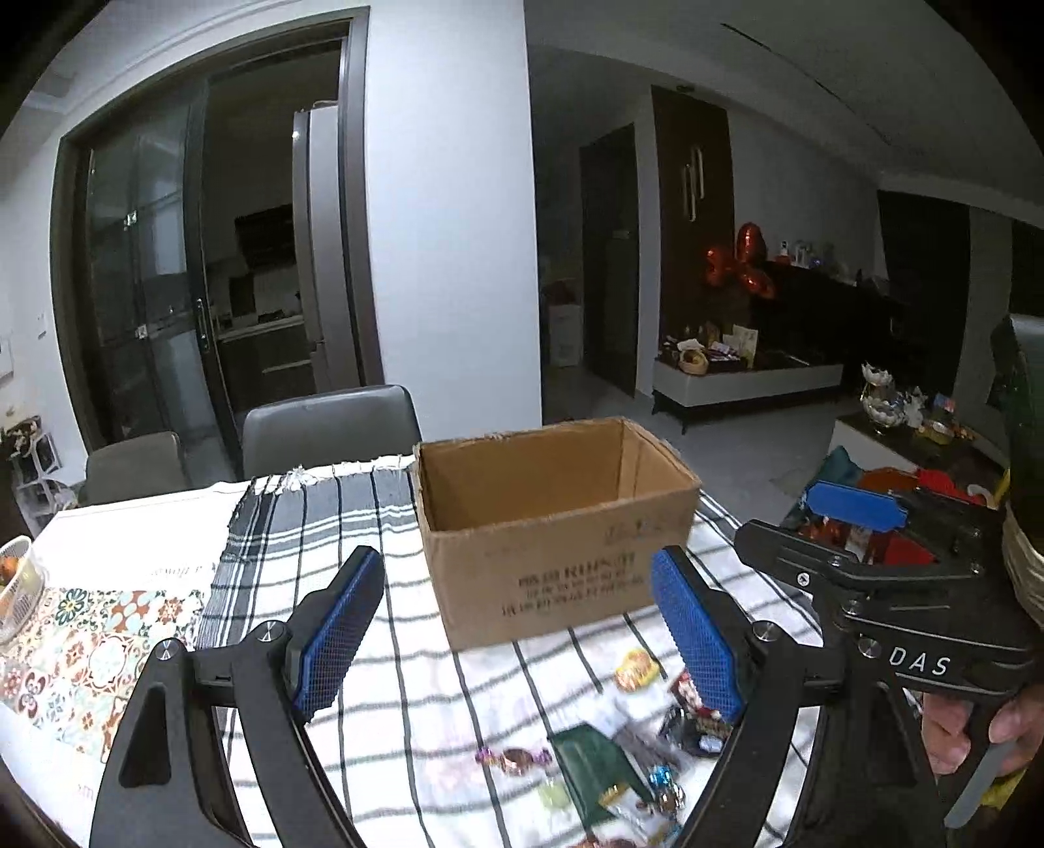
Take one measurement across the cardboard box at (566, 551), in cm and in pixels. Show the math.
Physical size ≈ 20.3 cm
Edges: (548, 426), (577, 625)
Apparent size = √((577 - 548)² + (625 - 426)²) = 201 px
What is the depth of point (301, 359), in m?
2.942
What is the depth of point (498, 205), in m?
1.229
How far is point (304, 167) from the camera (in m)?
1.150
